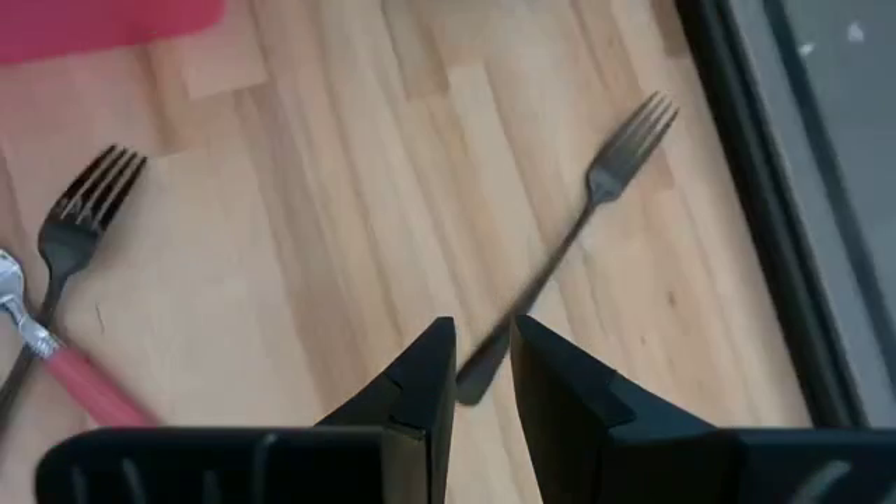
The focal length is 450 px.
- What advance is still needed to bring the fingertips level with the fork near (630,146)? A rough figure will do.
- Approximately 0.18 m.
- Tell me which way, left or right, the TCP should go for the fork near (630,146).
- Right.
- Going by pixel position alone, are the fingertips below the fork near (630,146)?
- Yes.
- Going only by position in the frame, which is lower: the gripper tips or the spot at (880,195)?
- The gripper tips.
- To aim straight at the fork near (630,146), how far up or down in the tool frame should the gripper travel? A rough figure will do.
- Up by 0.02 m.
